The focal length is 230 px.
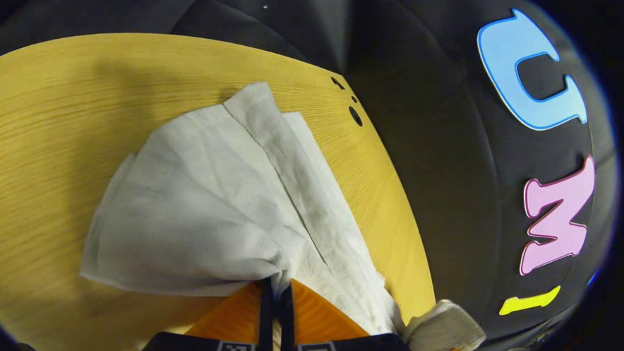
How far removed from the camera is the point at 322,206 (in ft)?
0.672

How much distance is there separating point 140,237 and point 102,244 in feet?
0.072

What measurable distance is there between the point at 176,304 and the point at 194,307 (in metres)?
0.011

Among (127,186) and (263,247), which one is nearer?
(127,186)

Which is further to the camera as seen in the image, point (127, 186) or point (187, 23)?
point (187, 23)

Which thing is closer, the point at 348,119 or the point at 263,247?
the point at 263,247

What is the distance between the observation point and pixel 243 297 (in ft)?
0.310

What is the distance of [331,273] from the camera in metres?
0.186

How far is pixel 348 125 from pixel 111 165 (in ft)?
1.280

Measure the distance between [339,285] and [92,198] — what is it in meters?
0.208

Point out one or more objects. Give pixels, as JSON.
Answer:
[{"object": "wooden table", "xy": [32, 159]}]

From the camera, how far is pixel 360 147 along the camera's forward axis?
1.391 ft

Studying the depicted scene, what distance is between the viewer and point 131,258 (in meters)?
0.076

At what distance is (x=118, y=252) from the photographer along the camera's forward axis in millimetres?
72

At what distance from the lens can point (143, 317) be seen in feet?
0.225

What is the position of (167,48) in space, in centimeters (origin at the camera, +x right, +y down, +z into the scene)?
(-11.3, -12.4, 13.1)

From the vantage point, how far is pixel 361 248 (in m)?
0.253

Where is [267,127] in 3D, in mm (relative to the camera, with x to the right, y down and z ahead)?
(-38, -48, 190)
